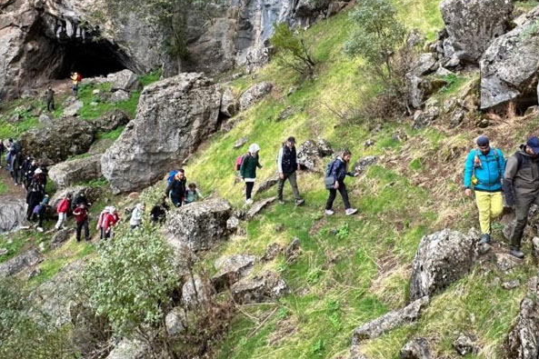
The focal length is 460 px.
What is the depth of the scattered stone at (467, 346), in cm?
575.4
